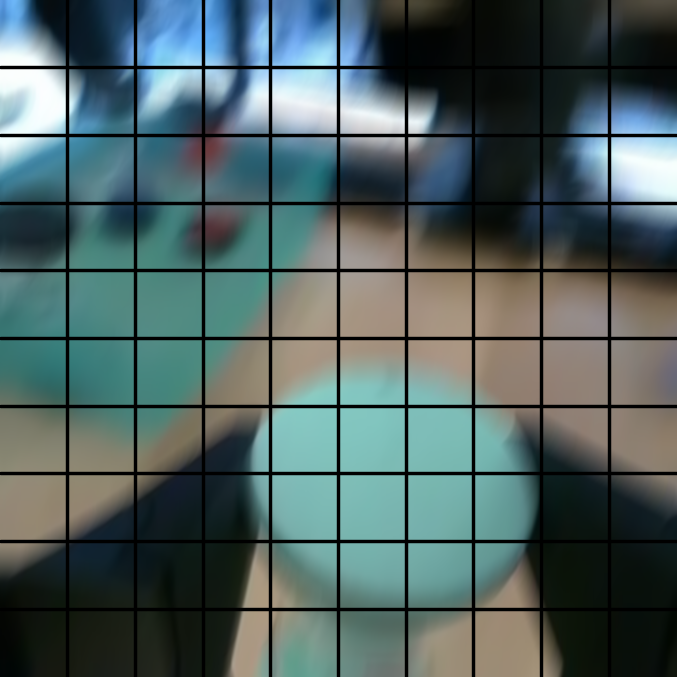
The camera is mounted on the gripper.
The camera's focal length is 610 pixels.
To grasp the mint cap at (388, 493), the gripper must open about 4.2 centimetres.
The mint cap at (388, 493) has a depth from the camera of 8.9 centimetres.
